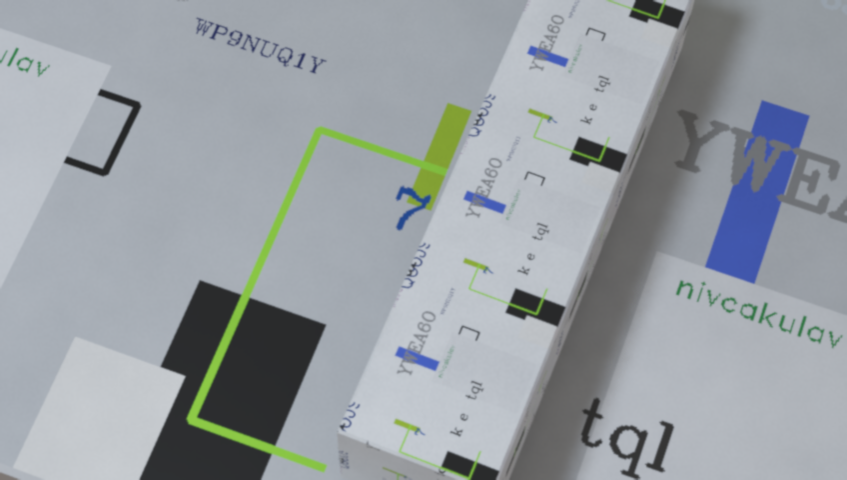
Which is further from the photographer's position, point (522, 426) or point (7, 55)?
point (7, 55)

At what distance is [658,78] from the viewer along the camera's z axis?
1.893 ft

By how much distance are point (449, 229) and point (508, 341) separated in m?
0.04

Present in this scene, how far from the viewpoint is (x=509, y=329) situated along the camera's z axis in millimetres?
544

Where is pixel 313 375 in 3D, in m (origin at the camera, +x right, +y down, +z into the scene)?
(-0.032, 0.040, 0.582)

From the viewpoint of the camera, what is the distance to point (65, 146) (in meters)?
0.61

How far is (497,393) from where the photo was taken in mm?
536

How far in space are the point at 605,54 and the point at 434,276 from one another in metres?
0.09

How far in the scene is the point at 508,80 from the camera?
0.58 metres

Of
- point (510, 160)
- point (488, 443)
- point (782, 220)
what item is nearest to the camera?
point (488, 443)

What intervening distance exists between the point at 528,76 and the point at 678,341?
90 millimetres

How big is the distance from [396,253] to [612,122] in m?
0.08

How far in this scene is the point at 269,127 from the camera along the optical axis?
24.21 inches

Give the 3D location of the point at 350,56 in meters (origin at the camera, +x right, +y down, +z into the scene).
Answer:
(-0.023, -0.058, 0.626)

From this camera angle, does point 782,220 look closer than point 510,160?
No

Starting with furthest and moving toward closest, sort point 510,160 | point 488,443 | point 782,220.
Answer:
point 782,220
point 510,160
point 488,443

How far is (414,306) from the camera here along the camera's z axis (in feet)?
1.79

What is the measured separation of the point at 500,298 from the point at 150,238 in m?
0.12

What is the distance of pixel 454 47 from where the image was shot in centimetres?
62.7

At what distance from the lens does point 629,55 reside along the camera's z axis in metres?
0.58

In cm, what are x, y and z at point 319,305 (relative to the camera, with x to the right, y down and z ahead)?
(-3.1, 1.9, 59.1)

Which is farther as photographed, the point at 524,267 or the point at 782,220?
the point at 782,220

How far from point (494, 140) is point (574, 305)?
2.08 inches
